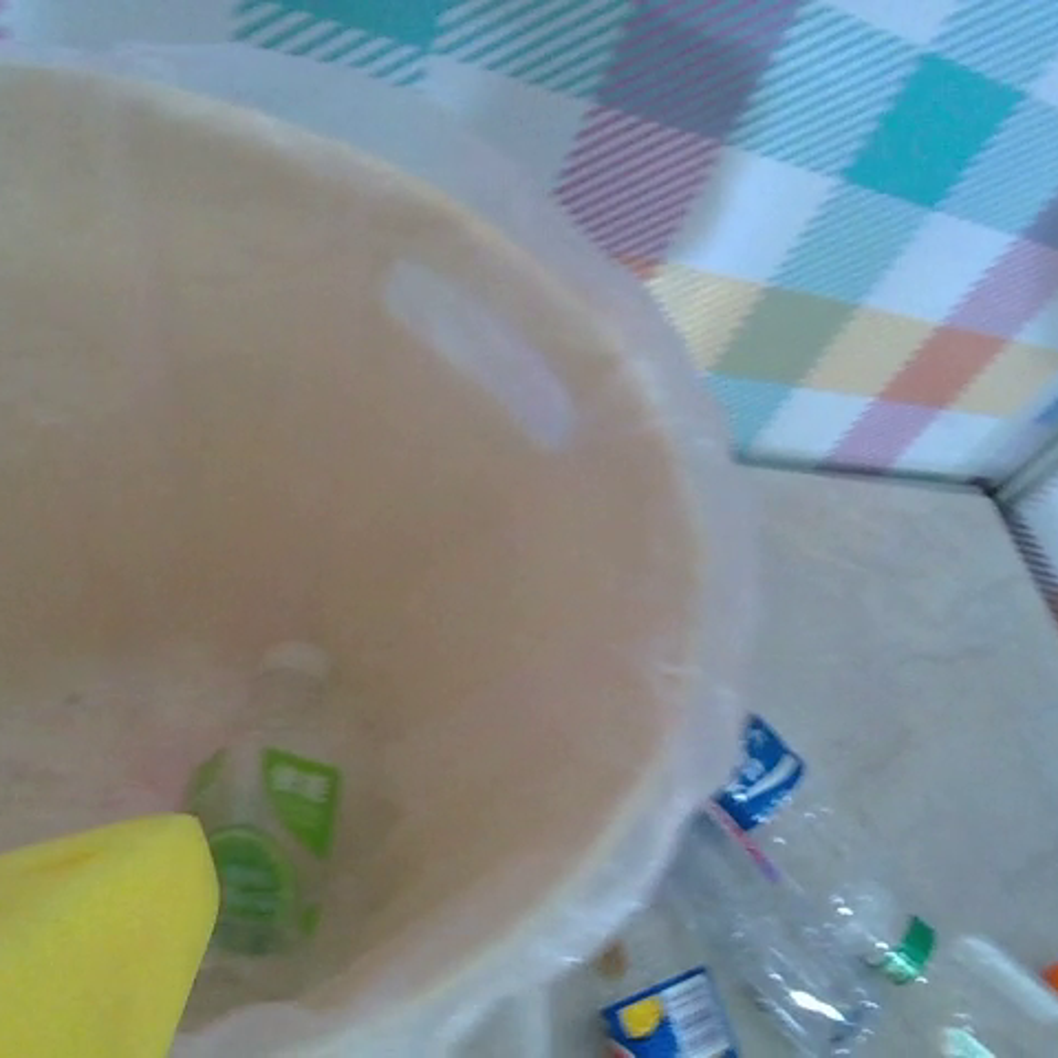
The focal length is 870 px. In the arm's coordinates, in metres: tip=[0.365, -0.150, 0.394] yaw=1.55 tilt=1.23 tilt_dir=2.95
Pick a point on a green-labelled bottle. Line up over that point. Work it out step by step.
Green-labelled bottle: pixel (265, 827)
Spot straight below the gripper: (445, 1017)
Offset right in the image ≈ -0.029 m
Offset up in the image ≈ 0.115 m
Image right, in the arm's axes = (cos(yaw), sin(yaw)) = (cos(1.55), sin(1.55)) = (0.021, 1.000)
Image up, in the arm's axes = (-sin(yaw), cos(yaw)) = (-1.000, 0.021)
Move = offset right × image right + offset up × image up = -0.029 × (0.021, 1.000) + 0.115 × (-1.000, 0.021) = (-0.116, -0.027) m
Target = tip + move = (0.365, -0.150) + (-0.116, -0.027) = (0.249, -0.177) m
Length of the move = √((-0.116)² + (-0.027)²) = 0.119 m
Lined up to begin with (within 0.02 m)? 0.119 ≥ 0.02, so no
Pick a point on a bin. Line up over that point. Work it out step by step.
Bin: pixel (684, 508)
Spot straight below the gripper: (445, 1017)
Offset right in the image ≈ 0.047 m
Offset up in the image ≈ 0.131 m
Image right, in the arm's axes = (cos(yaw), sin(yaw)) = (cos(1.55), sin(1.55)) = (0.021, 1.000)
Image up, in the arm's axes = (-sin(yaw), cos(yaw)) = (-1.000, 0.021)
Move = offset right × image right + offset up × image up = 0.047 × (0.021, 1.000) + 0.131 × (-1.000, 0.021) = (-0.130, 0.050) m
Target = tip + move = (0.365, -0.150) + (-0.130, 0.050) = (0.235, -0.100) m
Length of the move = √((-0.130)² + 0.050²) = 0.139 m
Lined up to begin with (within 0.02 m)? 0.139 ≥ 0.02, so no
